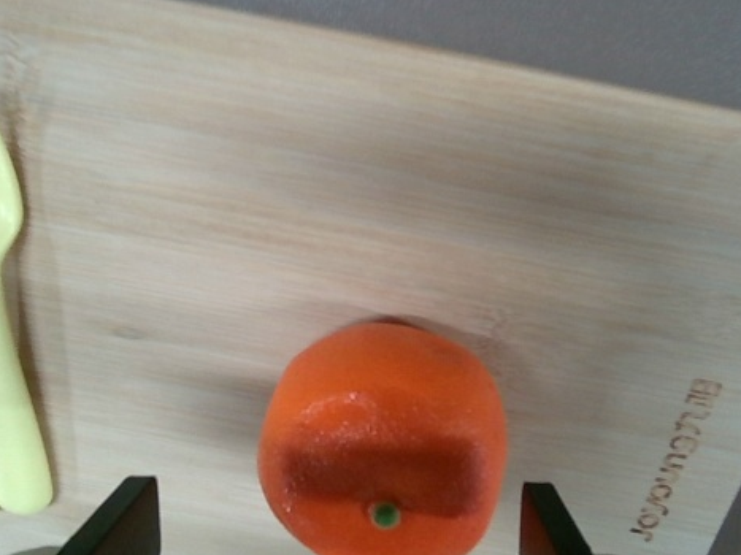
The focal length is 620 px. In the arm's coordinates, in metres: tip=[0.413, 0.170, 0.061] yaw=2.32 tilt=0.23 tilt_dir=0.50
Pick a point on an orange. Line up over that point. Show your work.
Orange: at (383, 446)
Where the gripper would land: (341, 510)
Error right in the picture ≈ 0.011 m
Error up in the picture ≈ 0.019 m
Picture right, in the arm's axes = (cos(yaw), sin(yaw)) = (cos(2.32), sin(2.32)) = (-0.681, 0.732)
Picture up, in the arm's axes = (-sin(yaw), cos(yaw)) = (-0.732, -0.681)
Move = error right × picture right + error up × picture up = 0.011 × (-0.681, 0.732) + 0.019 × (-0.732, -0.681) = (-0.021, -0.005) m
New position = tip + move = (0.413, 0.170) + (-0.021, -0.005) = (0.392, 0.165) m
Distance to move = √((-0.021)² + (-0.005)²) = 0.022 m
Already lined up (within 0.02 m)? 0.022 ≥ 0.02, so no
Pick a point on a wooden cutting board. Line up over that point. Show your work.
Wooden cutting board: at (249, 184)
Where the gripper would land: (341, 510)
Error right in the picture ≈ -0.031 m
Error up in the picture ≈ 0.081 m
Picture right, in the arm's axes = (cos(yaw), sin(yaw)) = (cos(2.32), sin(2.32)) = (-0.681, 0.732)
Picture up, in the arm's axes = (-sin(yaw), cos(yaw)) = (-0.732, -0.681)
Move = error right × picture right + error up × picture up = -0.031 × (-0.681, 0.732) + 0.081 × (-0.732, -0.681) = (-0.038, -0.078) m
New position = tip + move = (0.413, 0.170) + (-0.038, -0.078) = (0.375, 0.092) m
Distance to move = √((-0.038)² + (-0.078)²) = 0.087 m
Already lined up (within 0.02 m)? 0.087 ≥ 0.02, so no
